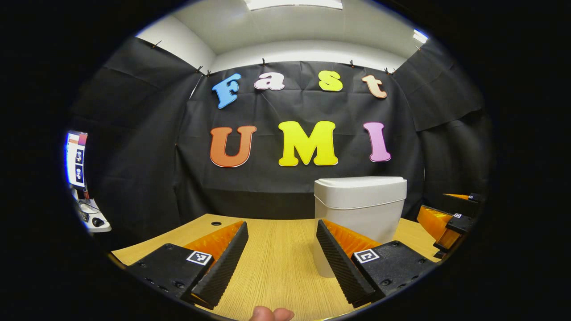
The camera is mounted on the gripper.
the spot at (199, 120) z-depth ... 789 millimeters
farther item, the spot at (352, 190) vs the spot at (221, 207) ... the spot at (221, 207)
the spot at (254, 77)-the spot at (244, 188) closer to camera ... the spot at (244, 188)
